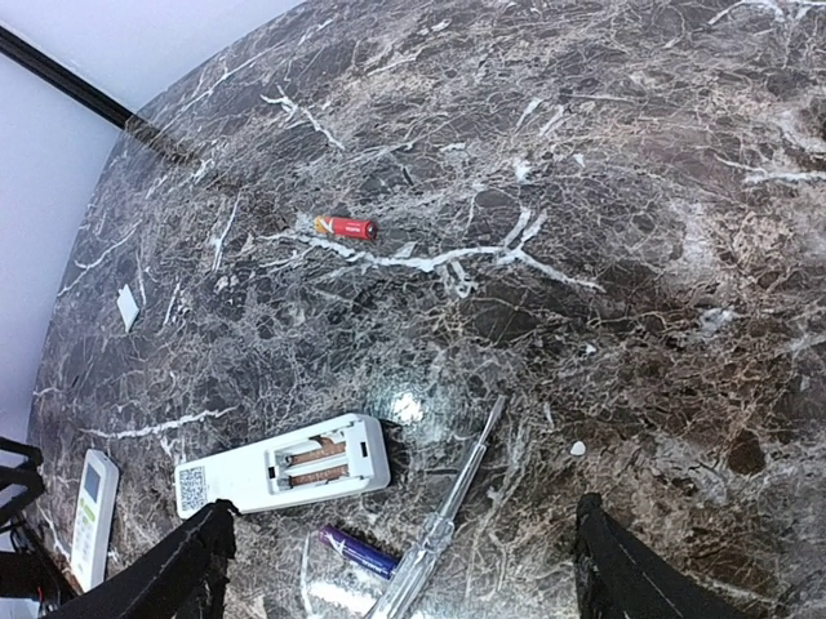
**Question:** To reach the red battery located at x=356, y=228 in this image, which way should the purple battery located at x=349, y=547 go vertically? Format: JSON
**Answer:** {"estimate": "up"}

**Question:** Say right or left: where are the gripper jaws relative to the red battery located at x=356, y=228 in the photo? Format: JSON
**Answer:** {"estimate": "right"}

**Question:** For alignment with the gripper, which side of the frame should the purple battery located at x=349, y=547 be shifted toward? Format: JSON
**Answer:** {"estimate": "right"}

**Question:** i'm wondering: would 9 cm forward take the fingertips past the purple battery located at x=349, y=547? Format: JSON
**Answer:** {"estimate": true}

